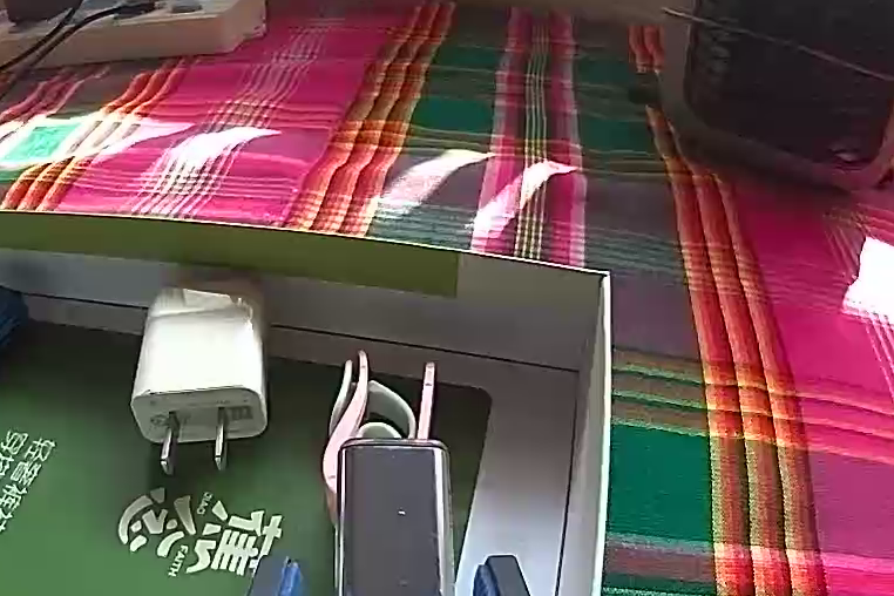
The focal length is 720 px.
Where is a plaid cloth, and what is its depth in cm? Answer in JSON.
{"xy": [889, 523], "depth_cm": 15.9}
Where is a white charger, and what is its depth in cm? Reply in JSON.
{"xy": [198, 386], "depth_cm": 16.9}
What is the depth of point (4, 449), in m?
0.182
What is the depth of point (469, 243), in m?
0.242
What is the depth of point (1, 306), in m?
0.201
